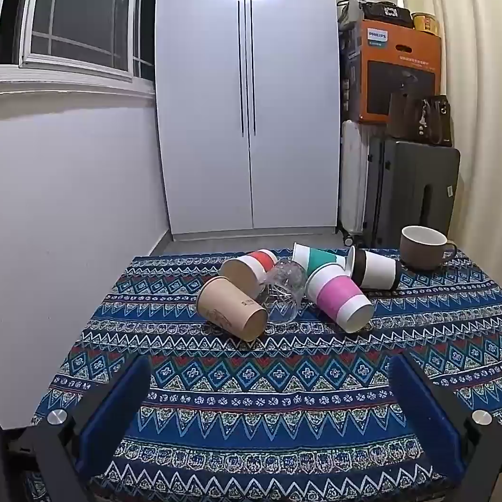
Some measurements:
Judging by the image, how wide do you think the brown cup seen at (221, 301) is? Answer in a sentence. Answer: That'd be about 0.056 m.
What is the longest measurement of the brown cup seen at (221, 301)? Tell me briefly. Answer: 0.104 m, roughly.
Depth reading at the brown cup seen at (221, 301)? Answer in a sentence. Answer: The camera is 0.395 m from the brown cup seen at (221, 301).
